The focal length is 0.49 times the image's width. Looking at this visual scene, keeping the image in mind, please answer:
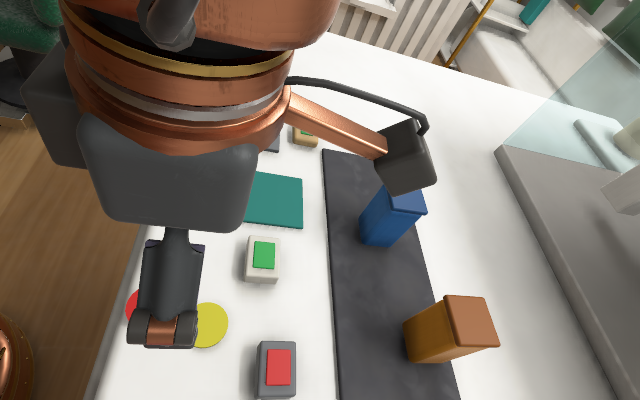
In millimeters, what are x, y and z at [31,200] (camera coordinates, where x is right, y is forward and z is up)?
(-1071, 1202, -2)

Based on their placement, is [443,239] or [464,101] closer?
[443,239]

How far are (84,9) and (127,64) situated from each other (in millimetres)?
22

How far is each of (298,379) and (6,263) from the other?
48.81 inches

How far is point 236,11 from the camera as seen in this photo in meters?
0.067

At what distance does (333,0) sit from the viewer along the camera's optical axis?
0.077 meters

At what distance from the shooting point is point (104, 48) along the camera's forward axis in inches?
2.98

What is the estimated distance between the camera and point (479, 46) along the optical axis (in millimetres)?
2696

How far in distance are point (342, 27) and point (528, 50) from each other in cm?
163.0

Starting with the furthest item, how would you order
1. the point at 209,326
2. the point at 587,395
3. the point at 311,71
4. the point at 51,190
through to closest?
1. the point at 51,190
2. the point at 311,71
3. the point at 587,395
4. the point at 209,326

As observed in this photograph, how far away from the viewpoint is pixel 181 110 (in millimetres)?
87

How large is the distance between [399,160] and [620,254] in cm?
71.4

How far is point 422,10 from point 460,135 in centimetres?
204.6

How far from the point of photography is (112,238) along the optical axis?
3.980 ft

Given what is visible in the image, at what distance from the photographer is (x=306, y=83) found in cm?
11.4

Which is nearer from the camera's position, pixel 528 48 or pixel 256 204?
pixel 256 204

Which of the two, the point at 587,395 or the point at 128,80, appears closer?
the point at 128,80

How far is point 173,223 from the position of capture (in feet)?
0.399

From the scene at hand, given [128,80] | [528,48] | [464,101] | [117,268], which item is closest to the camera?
[128,80]

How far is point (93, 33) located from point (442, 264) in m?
0.500

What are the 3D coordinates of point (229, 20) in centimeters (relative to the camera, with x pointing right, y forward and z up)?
(-1.9, 6.8, 3.8)

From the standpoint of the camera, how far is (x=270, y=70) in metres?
0.091

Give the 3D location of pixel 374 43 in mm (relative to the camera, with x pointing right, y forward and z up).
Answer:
(421, 2500, 1209)
